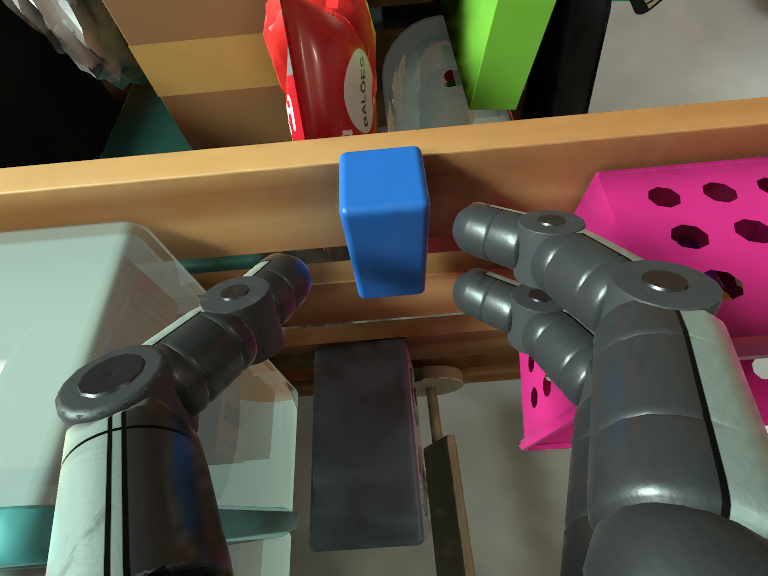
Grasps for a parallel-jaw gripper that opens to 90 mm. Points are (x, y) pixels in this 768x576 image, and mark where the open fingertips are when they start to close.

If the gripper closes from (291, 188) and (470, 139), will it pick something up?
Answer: Yes

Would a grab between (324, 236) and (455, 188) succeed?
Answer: Yes

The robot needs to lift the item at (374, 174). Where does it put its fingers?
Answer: [[322, 219], [448, 209]]

